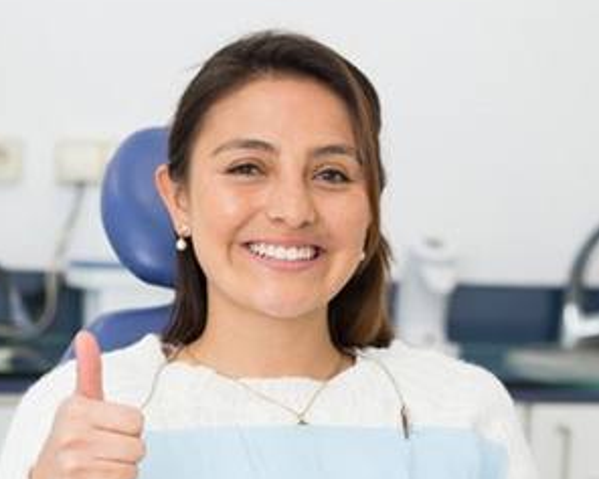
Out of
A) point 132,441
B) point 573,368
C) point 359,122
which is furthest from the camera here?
point 573,368

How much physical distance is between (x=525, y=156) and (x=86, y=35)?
2.61 feet

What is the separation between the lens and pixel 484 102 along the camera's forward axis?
10.4 feet

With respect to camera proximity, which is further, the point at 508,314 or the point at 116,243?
the point at 508,314

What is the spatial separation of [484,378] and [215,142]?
1.15 ft

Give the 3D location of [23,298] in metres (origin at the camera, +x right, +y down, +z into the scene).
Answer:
(-0.44, 0.09, 2.92)

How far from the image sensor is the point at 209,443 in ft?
5.41

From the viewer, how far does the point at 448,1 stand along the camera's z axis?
3.15 meters

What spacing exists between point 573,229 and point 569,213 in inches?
1.2

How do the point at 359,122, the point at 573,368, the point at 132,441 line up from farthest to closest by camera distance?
the point at 573,368, the point at 359,122, the point at 132,441

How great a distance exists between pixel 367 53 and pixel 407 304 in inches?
16.8

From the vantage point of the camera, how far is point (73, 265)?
9.35 ft

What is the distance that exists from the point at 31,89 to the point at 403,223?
67 cm

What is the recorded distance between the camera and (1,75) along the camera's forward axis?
291 centimetres

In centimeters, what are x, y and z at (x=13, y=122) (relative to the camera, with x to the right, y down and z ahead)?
(-45, -19, 292)

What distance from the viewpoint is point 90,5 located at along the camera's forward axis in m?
2.95

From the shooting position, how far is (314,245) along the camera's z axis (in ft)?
5.66

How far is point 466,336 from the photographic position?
10.5 ft

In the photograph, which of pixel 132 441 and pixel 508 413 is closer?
pixel 132 441

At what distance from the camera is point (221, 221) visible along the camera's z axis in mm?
1715

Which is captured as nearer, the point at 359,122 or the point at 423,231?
the point at 359,122

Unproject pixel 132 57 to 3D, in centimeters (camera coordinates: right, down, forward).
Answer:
(-27, -29, 297)

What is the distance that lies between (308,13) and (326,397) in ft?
4.67
